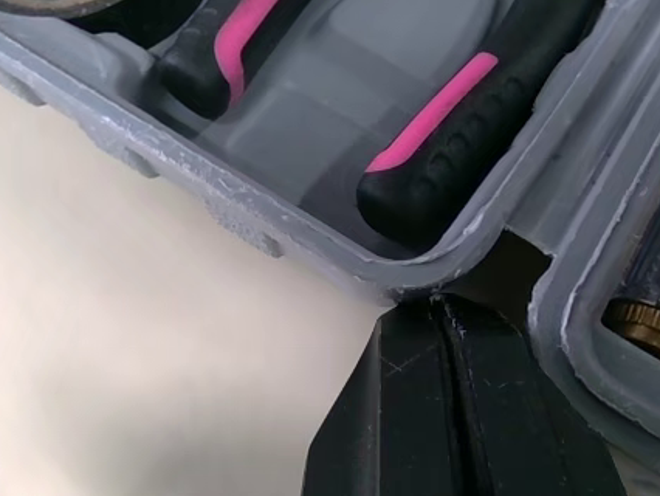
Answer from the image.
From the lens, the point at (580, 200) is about 79 mm away.
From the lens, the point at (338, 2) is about 116 mm away.
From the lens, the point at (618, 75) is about 89 mm away.
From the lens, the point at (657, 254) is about 85 mm away.
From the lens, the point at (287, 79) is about 112 mm away.
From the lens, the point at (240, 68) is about 105 mm away.
